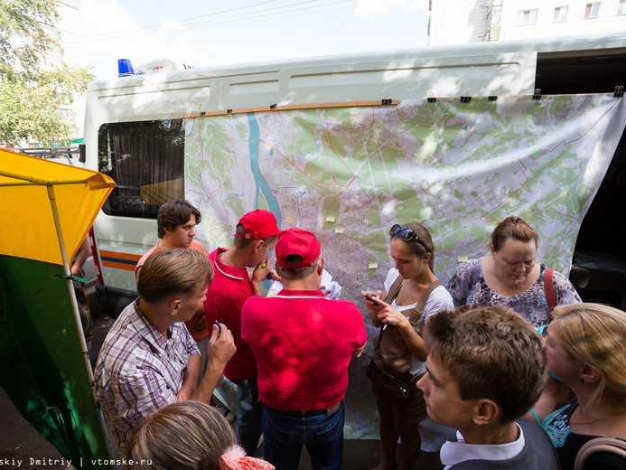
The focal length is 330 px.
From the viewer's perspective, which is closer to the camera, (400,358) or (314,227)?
(400,358)

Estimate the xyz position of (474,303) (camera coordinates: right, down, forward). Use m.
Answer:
(1.01, 0.43, 2.06)

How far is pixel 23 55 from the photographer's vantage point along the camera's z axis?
691 inches

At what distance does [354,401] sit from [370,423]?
21 cm

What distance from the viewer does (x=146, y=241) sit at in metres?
3.70

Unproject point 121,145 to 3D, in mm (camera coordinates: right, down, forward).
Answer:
(-2231, -1047, 3756)

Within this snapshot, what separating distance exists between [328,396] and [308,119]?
2073 mm

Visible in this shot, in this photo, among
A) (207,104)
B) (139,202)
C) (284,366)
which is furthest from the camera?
(139,202)

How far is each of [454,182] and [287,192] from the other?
4.37 ft

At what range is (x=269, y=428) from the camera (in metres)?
1.71

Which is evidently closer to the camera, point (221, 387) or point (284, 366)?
point (284, 366)

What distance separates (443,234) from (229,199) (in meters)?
1.88

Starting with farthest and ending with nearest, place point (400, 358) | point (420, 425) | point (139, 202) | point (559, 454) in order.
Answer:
point (139, 202), point (420, 425), point (400, 358), point (559, 454)

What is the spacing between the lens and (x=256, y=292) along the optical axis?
2176 mm

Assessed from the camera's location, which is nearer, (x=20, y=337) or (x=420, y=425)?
(x=20, y=337)

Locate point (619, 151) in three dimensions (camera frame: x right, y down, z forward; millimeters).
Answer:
(3947, -1081, 4276)

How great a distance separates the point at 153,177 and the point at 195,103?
1.03m

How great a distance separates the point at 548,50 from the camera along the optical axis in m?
2.29

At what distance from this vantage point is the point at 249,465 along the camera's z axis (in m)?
0.86

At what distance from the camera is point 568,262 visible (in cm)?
236

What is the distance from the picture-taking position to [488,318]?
3.36 feet

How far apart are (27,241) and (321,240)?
1.97 meters

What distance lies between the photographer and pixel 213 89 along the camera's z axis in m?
3.10
